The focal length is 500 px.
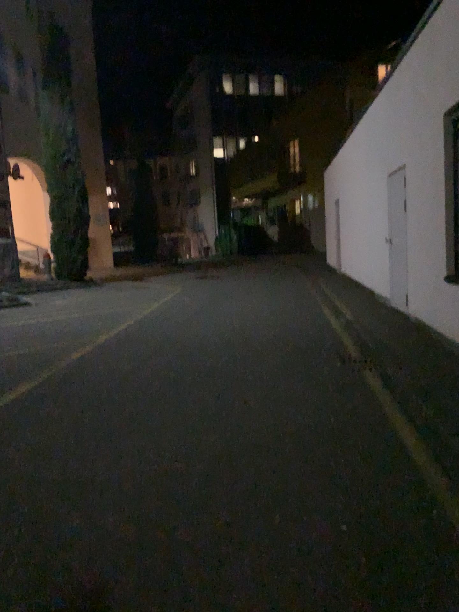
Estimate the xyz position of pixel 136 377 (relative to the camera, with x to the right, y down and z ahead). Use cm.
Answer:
(-91, 78, 500)

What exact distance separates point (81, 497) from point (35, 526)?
0.29 metres

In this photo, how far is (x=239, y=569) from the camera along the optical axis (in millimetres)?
2145

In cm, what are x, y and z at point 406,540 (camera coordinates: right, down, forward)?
(81, 110, 230)

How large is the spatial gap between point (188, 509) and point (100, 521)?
443mm

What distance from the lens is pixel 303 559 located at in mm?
2186

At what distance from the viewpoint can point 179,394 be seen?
4.42 meters

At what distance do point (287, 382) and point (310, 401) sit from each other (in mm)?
548

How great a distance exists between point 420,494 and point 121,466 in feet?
5.66

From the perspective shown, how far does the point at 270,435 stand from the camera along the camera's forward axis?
11.4 feet

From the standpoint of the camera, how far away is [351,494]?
2684mm

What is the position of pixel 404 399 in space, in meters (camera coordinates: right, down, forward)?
(1.43, 0.81, 4.10)

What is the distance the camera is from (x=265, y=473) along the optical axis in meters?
2.95

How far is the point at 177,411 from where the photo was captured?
400 cm

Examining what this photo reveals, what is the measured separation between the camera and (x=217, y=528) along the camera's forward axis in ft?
7.95

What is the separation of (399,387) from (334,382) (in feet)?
1.83

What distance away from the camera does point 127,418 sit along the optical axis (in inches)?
153
